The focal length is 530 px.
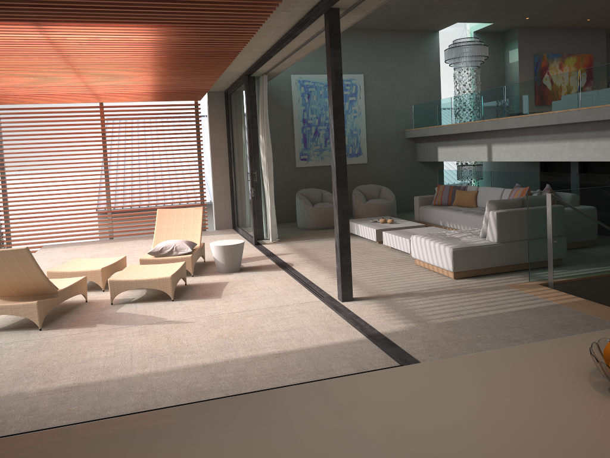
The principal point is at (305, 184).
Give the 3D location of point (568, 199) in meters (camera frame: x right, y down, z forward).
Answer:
(2.94, 0.16, 5.88)

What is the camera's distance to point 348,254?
536 centimetres

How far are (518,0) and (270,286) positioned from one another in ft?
25.5

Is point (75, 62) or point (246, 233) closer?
point (75, 62)

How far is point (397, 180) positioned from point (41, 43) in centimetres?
882

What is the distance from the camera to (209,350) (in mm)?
4270

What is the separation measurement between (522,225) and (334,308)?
2.60 m

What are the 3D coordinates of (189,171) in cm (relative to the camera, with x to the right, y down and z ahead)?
(-342, -39, 1554)

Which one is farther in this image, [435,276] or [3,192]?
[3,192]

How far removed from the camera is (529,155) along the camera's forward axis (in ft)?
29.2

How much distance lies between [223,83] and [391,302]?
6.27 meters

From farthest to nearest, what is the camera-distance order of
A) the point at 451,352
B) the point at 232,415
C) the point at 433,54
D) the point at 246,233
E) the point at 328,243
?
1. the point at 433,54
2. the point at 246,233
3. the point at 328,243
4. the point at 451,352
5. the point at 232,415

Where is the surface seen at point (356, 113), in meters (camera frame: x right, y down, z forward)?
(1.19, -1.64, 12.13)

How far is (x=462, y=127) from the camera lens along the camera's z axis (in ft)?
33.6

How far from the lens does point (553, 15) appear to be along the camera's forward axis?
1166 cm

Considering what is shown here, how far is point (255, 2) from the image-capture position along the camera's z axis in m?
4.21

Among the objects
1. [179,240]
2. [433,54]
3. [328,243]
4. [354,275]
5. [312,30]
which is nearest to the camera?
[312,30]

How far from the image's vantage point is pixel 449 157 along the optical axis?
11287 millimetres

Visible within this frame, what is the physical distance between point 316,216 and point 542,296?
5.67 metres

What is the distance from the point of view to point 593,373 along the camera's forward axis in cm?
141

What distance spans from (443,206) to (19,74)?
7313mm

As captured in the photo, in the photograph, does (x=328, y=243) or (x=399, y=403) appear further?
(x=328, y=243)

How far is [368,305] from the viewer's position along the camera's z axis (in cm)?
522
